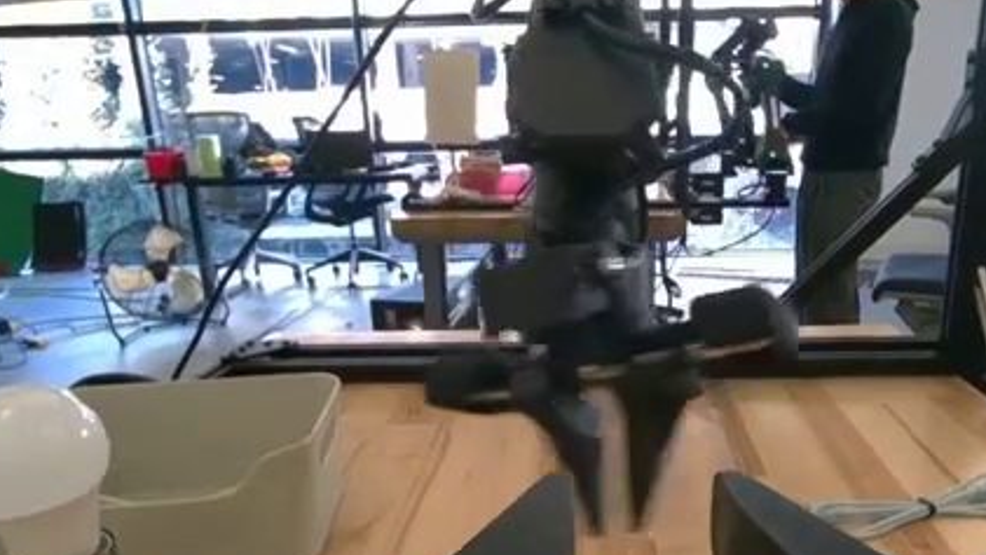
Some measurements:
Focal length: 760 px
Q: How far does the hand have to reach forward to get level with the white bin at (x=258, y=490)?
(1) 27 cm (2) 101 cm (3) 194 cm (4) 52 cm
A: 1
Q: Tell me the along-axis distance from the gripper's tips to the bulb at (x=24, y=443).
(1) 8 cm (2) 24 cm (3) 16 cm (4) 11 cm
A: 3
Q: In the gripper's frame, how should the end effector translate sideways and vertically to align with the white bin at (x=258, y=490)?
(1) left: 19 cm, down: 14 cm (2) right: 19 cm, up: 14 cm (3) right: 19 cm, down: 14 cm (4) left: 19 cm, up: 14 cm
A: 1
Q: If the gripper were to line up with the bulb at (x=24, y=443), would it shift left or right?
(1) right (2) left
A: 2
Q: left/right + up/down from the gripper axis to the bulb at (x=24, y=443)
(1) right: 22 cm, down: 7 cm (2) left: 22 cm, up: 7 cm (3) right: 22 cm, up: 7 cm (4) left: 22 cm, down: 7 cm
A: 4
